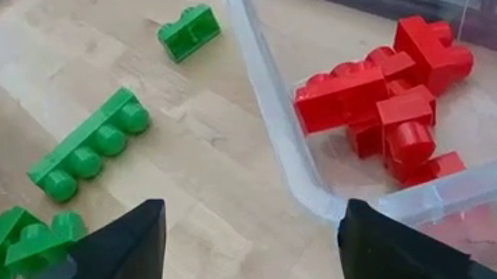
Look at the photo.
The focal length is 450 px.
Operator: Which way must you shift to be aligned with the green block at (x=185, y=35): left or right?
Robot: left
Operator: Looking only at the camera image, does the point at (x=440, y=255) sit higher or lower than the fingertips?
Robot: lower
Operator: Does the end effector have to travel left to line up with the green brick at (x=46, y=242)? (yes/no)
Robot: yes
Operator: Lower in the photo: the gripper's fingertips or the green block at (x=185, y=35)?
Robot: the gripper's fingertips
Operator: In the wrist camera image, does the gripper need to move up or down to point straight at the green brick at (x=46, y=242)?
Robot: down
